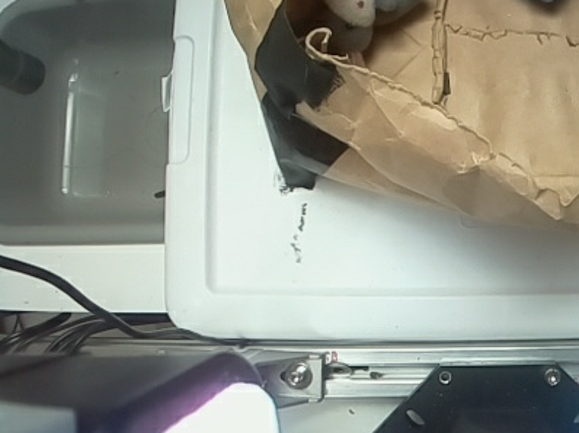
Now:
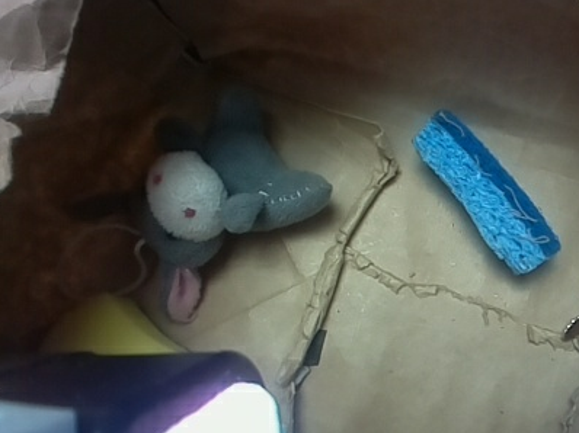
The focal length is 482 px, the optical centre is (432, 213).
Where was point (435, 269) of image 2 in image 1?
[500, 20]
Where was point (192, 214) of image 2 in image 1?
[362, 5]
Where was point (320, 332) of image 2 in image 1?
[445, 72]
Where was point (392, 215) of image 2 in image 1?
out of view
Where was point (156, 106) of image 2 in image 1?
out of view
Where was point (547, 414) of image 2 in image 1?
out of view
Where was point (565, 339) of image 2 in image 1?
out of view
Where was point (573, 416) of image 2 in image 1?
out of view
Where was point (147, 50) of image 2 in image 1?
out of view
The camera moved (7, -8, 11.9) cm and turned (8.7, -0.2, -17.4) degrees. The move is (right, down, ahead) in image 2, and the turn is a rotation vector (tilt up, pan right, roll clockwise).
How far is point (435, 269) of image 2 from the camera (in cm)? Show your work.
In image 1: (500, 20)
Lens distortion: small
Corrected for the turn = (500, 20) rotated by (-8.7, 0.2, 17.4) degrees = (540, 127)
Disparity in y = 127 − 269 = -142 px
Pixels from centre = 127 − 213 = -86 px
Depth = (focal length × move down − pixels from centre × move ahead) ÷ disparity = (482 × (-8) − (-86) × 11.9) ÷ (-142) = (-3856 − (-1023.4)) ÷ (-142) = -2832.6 ÷ (-142) = 19.9 cm
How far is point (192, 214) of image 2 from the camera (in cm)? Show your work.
In image 1: (362, 5)
Lens distortion: small
Corrected for the turn = (362, 5) rotated by (-8.7, 0.2, 17.4) degrees = (419, 76)
Disparity in x = 419 − 192 = 227 px
Pixels from centre = 419 − 432 = -13 px
Depth = (focal length × move right − pixels from centre × move ahead) ÷ disparity = (482 × 7 − (-13) × 11.9) ÷ 227 = (3374 − (-154.7)) ÷ 227 = 3528.7 ÷ 227 = 15.5 cm
